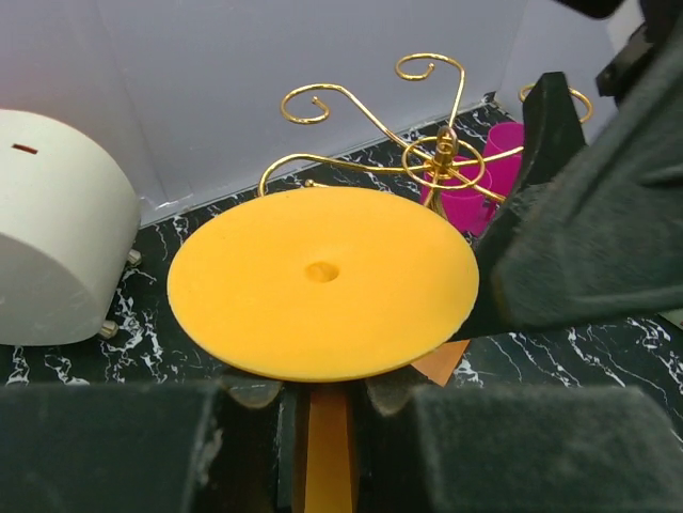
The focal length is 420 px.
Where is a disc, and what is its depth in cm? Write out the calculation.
Position in the image: (316, 283)
Edges: (168, 284), (477, 284)
Span in the image = 477 - 168 = 309 px
True span ~ 7.0 cm
Distance from the camera = focal length * true span / span in the image = 420 * 7.0 / 309 = 9.5 cm
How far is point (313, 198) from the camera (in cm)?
12.5
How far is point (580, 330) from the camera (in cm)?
56.8
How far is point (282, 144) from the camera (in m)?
0.768
